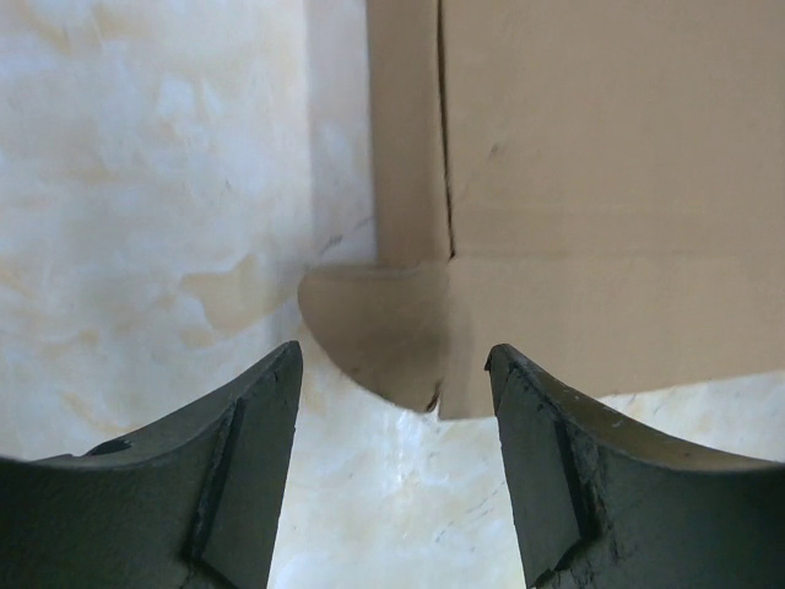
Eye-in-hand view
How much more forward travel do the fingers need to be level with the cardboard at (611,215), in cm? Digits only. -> 5.7
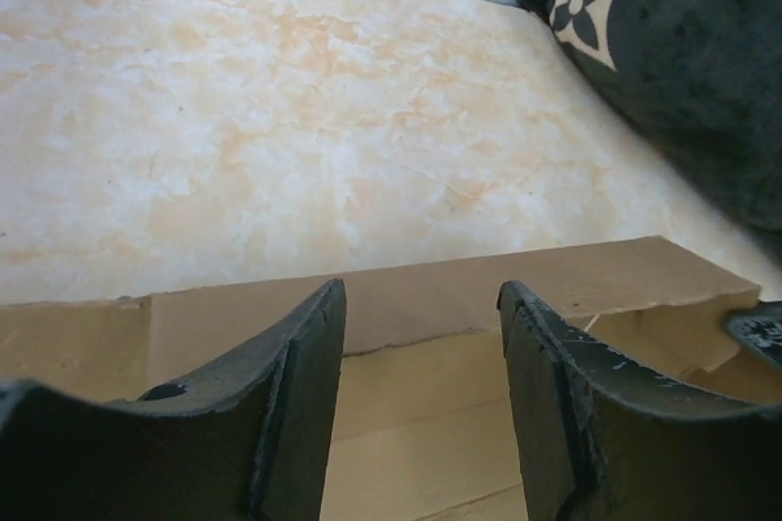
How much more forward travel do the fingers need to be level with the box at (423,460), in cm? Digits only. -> 2.3
